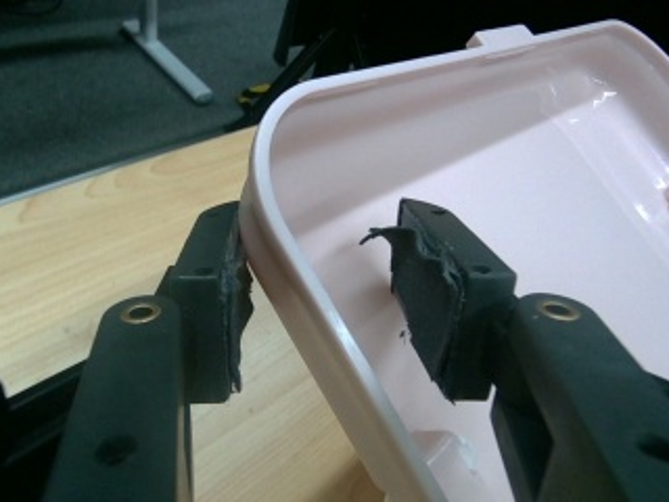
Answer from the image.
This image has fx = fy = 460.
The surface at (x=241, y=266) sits 9.2 cm from the camera.
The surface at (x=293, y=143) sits 11.3 cm from the camera.
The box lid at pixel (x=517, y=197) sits 17.8 cm from the camera.
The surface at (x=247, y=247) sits 9.3 cm from the camera.
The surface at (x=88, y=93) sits 135.2 cm from the camera.
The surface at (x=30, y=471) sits 5.6 cm from the camera.
